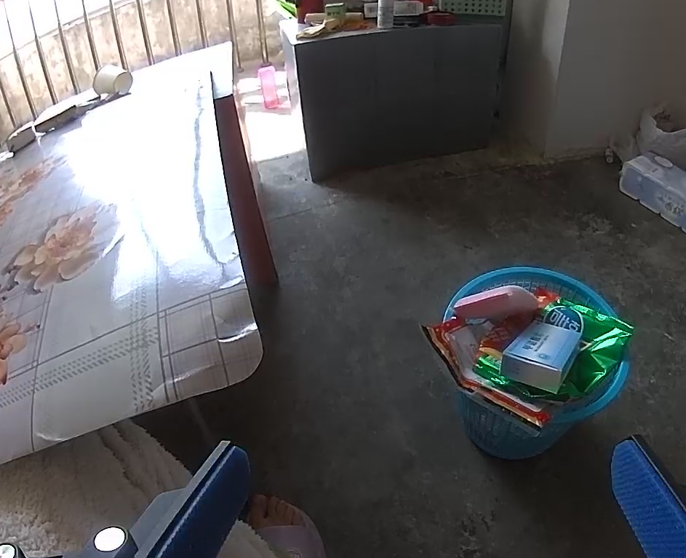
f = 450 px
Operator: please estimate depth for the spot at (167, 106)
Answer in a sentence.
Robot: The estimated depth of the spot at (167, 106) from the camera is 0.547 metres.
Operator: Give the depth of the spot at (681, 333) relative to the camera. Answer in a sentence.
Robot: The camera is separated from the spot at (681, 333) by 0.734 metres.
Operator: What's the camera's distance to the spot at (90, 141)? Answer in a sentence.
Robot: Along the camera's viewing axis, the spot at (90, 141) is 0.516 metres out.
Operator: Range to the spot at (584, 476)? Answer in a sentence.
Robot: The spot at (584, 476) appears at a camera distance of 0.577 metres.
Operator: Along the viewing direction, how far away is the spot at (346, 556)? Answer in a sentence.
Robot: As far as I can tell, the spot at (346, 556) is 0.558 metres from the camera.
